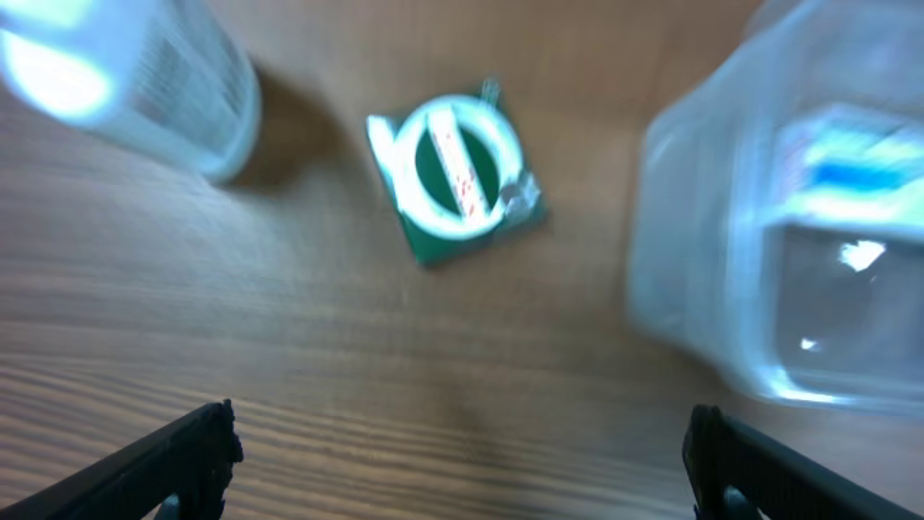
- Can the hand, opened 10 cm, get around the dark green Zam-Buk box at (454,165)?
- yes
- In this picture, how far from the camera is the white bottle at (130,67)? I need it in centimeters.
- 13.0 cm
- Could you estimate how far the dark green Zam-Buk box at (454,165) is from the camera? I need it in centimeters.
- 20.4 cm
